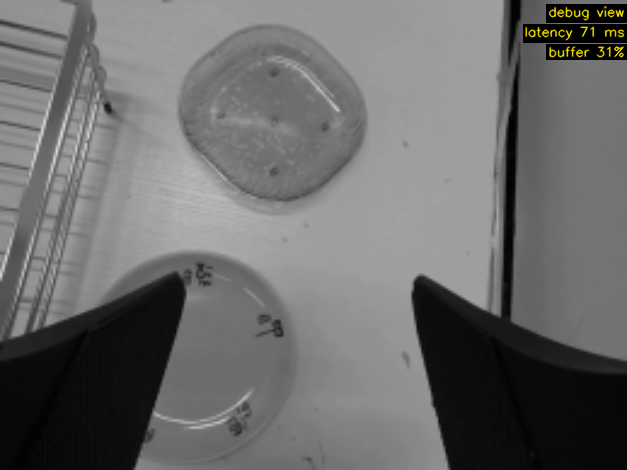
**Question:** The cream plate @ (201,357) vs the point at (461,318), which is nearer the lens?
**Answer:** I'd say the point at (461,318).

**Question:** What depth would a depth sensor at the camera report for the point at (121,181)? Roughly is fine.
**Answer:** Approximately 31 centimeters.

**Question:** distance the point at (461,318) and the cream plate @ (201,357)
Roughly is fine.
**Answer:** approx 24 centimeters

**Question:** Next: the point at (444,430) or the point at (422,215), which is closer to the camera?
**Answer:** The point at (444,430) is in front.

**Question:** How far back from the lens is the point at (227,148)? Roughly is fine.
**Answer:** I'd say 32 centimeters.

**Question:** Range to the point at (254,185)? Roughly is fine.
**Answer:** The point at (254,185) sits about 32 centimeters away.

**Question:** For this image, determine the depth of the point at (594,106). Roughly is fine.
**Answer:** Close to 32 centimeters.

